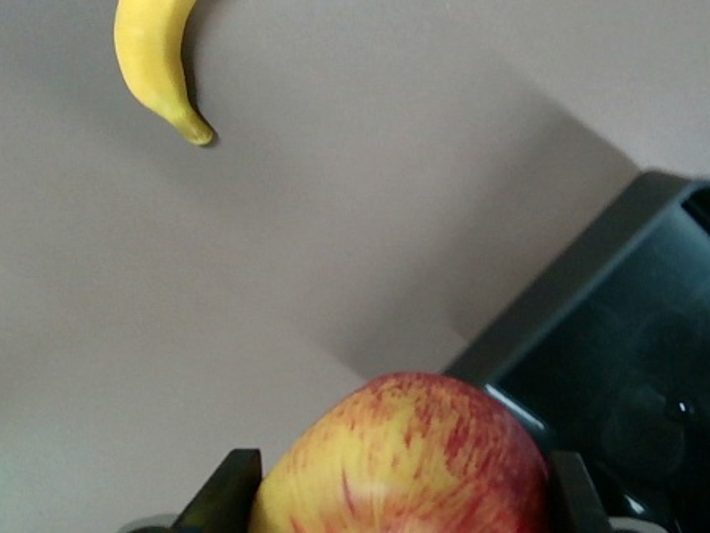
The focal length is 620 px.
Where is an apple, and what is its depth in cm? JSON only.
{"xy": [400, 521], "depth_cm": 12.3}
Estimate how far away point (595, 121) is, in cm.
43.0
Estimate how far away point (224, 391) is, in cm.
49.5
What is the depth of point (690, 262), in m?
0.44
